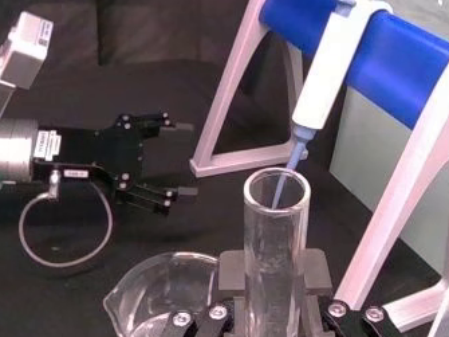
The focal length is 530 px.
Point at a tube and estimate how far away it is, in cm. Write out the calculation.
Location: (276, 231)
Opposite edges: (245, 271), (302, 271)
Size in pixels = 302 - 245 = 57 px
Real size ≈ 1.5 cm
Distance = focal length * real size / size in pixels = 530 * 1.5 / 57 = 13.9 cm
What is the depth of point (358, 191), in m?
1.103
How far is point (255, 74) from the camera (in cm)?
104.1
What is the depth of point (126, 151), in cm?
49.5
